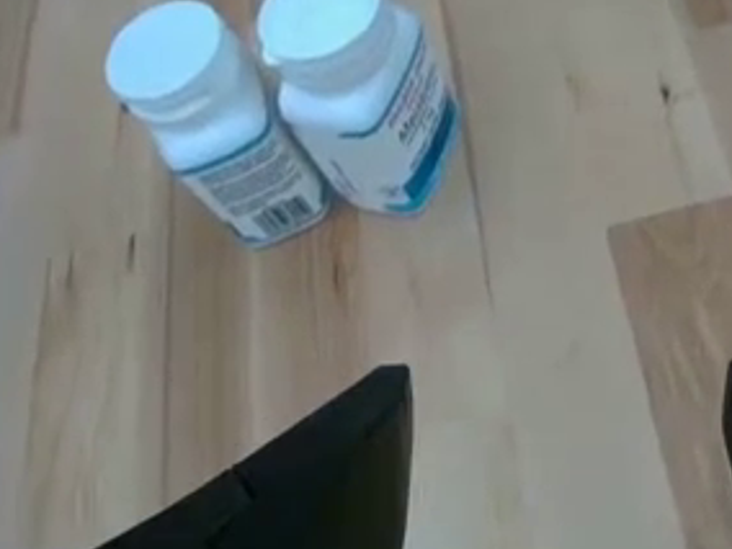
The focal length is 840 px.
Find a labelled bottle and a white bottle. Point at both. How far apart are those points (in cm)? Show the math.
Labelled bottle: at (369, 106), depth ~ 25.8 cm
White bottle: at (181, 70), depth ~ 24.8 cm
Difference across the image ~ 5.5 cm
Depth difference = 25.8 - 24.8 = 1.0 cm
Distance = sqrt(difference across the image**2 + depth difference**2) = sqrt(5.5**2 + 1.0**2) = 5.6 cm
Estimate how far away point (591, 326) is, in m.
0.271
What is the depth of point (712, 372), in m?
0.256
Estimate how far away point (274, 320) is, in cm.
29.8
